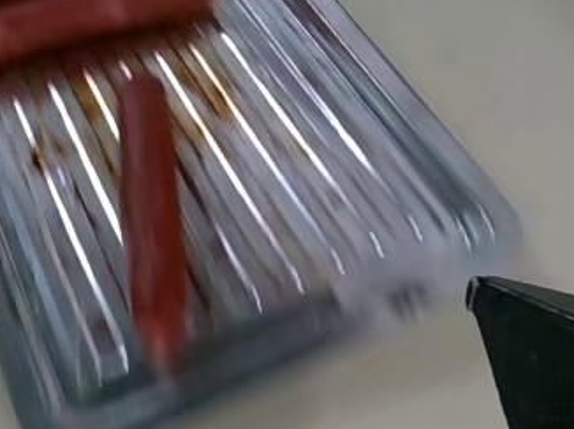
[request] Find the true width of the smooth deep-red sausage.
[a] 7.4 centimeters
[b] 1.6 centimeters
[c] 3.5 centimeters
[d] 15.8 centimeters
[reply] [b]
